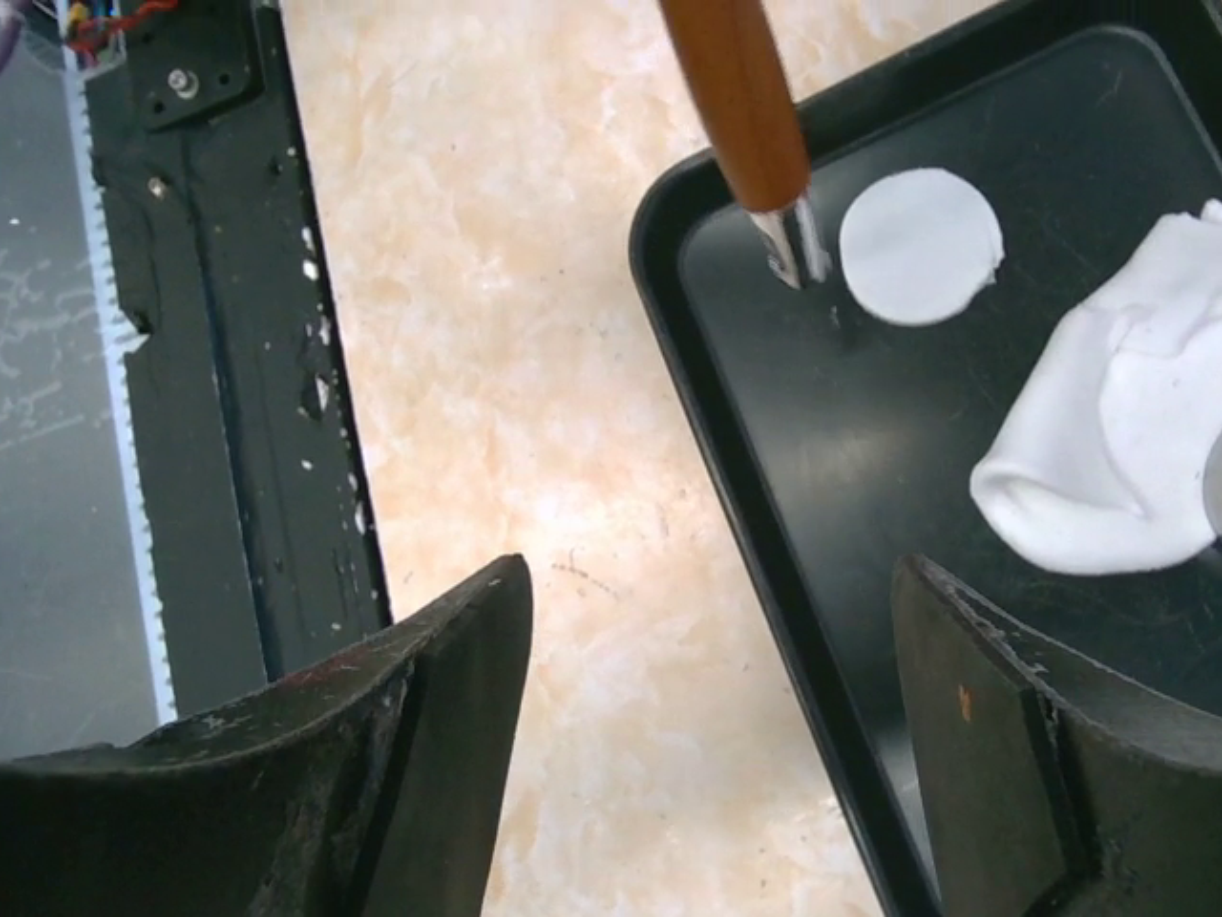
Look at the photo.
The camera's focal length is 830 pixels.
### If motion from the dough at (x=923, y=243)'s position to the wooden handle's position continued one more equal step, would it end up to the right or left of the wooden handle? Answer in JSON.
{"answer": "left"}

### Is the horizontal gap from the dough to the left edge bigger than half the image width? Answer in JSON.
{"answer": "yes"}

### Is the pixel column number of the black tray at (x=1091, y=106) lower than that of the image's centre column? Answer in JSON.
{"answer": "no"}

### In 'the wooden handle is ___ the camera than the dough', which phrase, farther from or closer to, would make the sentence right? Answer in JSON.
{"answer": "closer to"}

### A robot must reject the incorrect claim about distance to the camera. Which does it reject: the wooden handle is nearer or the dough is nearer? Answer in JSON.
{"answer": "the dough is nearer"}

